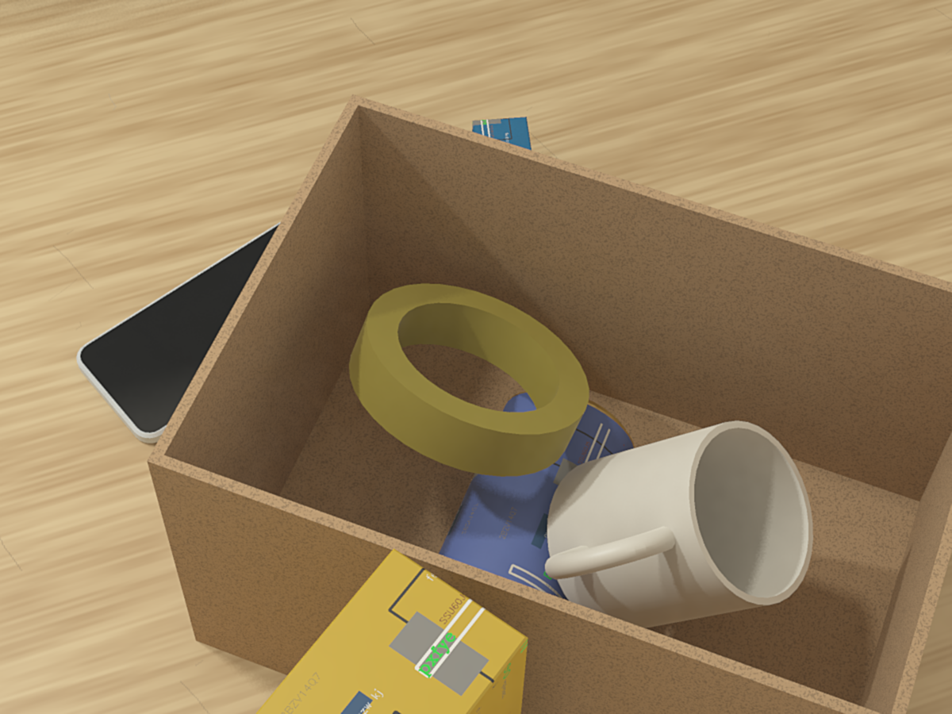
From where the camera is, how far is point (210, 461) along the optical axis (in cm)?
78.4

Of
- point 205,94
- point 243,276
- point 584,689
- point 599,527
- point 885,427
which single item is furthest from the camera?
point 205,94

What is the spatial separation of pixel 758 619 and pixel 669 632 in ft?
0.139

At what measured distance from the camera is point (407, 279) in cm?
92.1

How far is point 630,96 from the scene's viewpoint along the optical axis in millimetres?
1048

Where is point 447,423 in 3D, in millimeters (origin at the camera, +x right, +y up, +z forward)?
(-12, -28, 778)

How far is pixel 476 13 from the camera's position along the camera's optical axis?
1080 millimetres

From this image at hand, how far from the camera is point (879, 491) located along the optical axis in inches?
35.87

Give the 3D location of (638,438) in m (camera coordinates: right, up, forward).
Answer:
(0.080, -0.040, 0.925)

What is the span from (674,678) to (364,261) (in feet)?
0.988

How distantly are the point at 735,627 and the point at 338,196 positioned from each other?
0.892 feet

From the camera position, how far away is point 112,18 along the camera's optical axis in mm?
1073

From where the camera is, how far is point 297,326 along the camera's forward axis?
84.2cm

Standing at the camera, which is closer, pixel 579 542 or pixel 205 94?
pixel 579 542

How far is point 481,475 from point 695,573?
0.129 m

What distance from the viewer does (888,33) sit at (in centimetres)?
107.6

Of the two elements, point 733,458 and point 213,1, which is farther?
point 213,1
